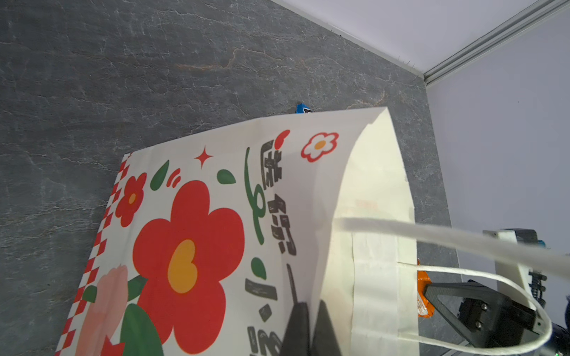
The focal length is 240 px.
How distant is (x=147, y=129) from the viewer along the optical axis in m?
0.326

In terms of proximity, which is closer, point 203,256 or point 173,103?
point 203,256

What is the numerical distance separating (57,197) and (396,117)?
2.147 feet

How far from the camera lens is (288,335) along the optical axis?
76 mm

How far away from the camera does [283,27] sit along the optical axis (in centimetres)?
48.1

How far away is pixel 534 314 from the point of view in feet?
0.741

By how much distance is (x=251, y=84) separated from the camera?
0.416 meters

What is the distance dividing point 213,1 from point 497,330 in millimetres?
593

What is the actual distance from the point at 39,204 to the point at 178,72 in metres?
0.217

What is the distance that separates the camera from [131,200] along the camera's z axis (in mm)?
221

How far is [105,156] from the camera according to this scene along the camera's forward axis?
0.298 meters

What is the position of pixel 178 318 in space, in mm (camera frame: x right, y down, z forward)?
(-57, 70, 132)

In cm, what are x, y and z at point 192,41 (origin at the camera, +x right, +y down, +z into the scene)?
(-14.1, -19.7, 38.2)

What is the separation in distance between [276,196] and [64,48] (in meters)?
0.351

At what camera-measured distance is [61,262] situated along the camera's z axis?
26.2 centimetres

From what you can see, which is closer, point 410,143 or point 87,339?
point 87,339

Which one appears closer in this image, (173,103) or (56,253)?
(56,253)

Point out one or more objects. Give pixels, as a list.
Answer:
- cord handle (474, 273)
